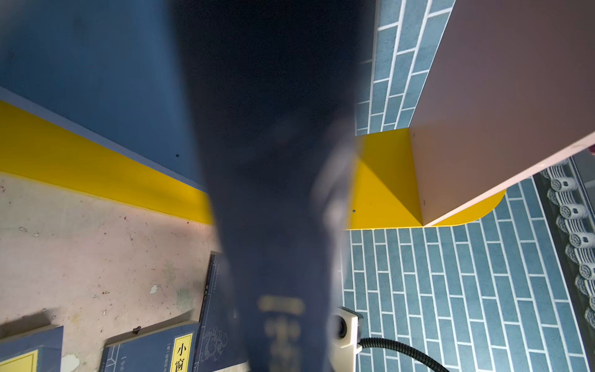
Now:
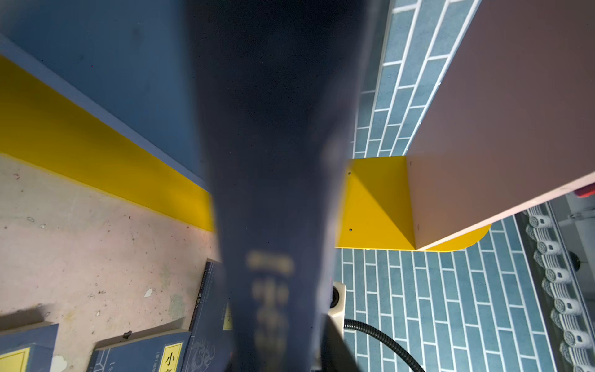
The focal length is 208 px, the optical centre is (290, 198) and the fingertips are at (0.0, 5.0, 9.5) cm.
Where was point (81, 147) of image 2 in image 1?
[64, 155]
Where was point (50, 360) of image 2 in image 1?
[60, 360]
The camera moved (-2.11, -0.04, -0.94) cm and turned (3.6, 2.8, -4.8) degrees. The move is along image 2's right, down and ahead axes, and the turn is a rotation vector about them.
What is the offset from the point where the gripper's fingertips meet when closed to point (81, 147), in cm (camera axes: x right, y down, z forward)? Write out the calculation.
Same point in image 1: (64, 155)
Lens distortion: small
Without the rotation = (64, 155) rotated by (-3.6, -2.8, 4.8) degrees = (48, 147)
Parallax in x = 48 - 81 = -33 px
Pixels from centre = 48 - 290 = -242 px
Depth = (focal length · move right - pixels from centre · move ahead) / parallax = (208 · (-2.11) - (-242) · (-0.94)) / (-33) = (-438.88 - 227.48) / (-33) = -666.36 / (-33) = 20.2 cm
Right of the camera ≈ -20.3 cm
Down from the camera ≈ -4.7 cm
From the fingertips = (right, down, depth) - fingertips = (-20.3, -4.7, 20.2) - (0.0, 5.0, 9.5) = (-20.3, -9.7, 10.7) cm
Between the fingers? no
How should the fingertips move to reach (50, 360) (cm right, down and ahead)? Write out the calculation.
Same point in image 1: (60, 360)
Lens distortion: small
Without the rotation = (60, 360) rotated by (-3.6, -2.8, 4.8) degrees = (8, 370)
Parallax in x = 8 - 50 = -42 px
Pixels from centre = 8 - 290 = -282 px
Depth = (focal length · move right - pixels from centre · move ahead) / parallax = (208 · (-2.11) - (-282) · (-0.94)) / (-42) = (-438.88 - 265.08) / (-42) = -703.96 / (-42) = 16.8 cm
Right of the camera ≈ -19.6 cm
Down from the camera ≈ 12.2 cm
From the fingertips = (right, down, depth) - fingertips = (-19.6, 12.2, 16.8) - (0.0, 5.0, 9.5) = (-19.6, 7.2, 7.3) cm
Between the fingers? no
